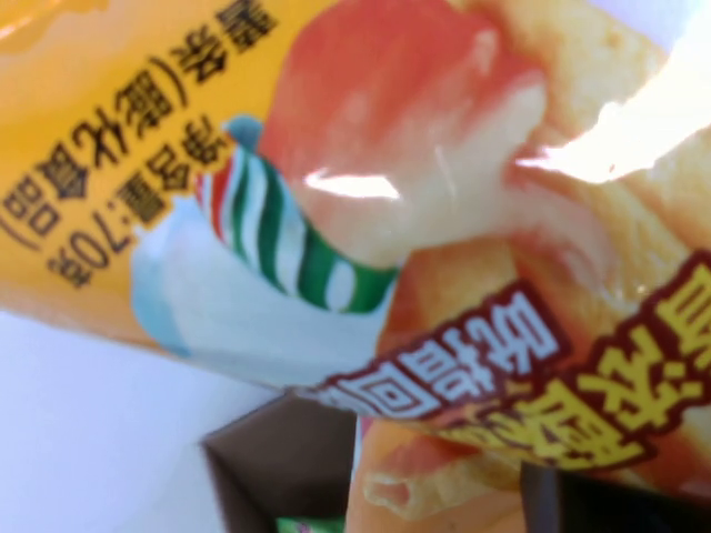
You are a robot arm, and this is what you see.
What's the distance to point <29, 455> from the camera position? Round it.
Approx. 44 cm
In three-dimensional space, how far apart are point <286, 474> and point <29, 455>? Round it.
Approx. 18 cm
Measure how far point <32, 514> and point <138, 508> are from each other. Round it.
Approx. 7 cm
